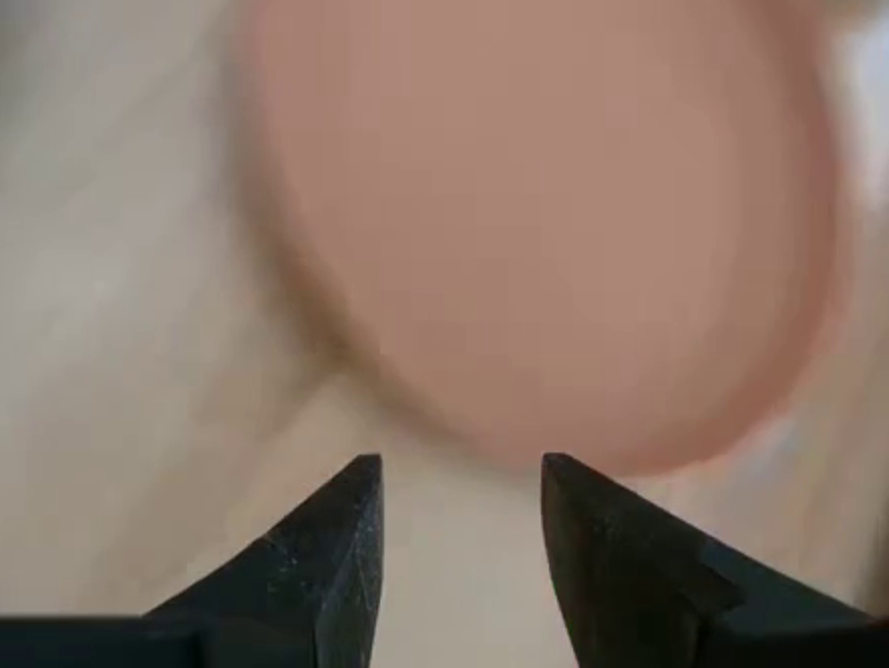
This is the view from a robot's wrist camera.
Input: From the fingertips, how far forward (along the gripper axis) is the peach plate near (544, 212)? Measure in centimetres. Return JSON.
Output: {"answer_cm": 7.4}
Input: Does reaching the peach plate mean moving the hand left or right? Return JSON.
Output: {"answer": "right"}
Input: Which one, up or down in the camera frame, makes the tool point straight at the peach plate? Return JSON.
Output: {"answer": "up"}
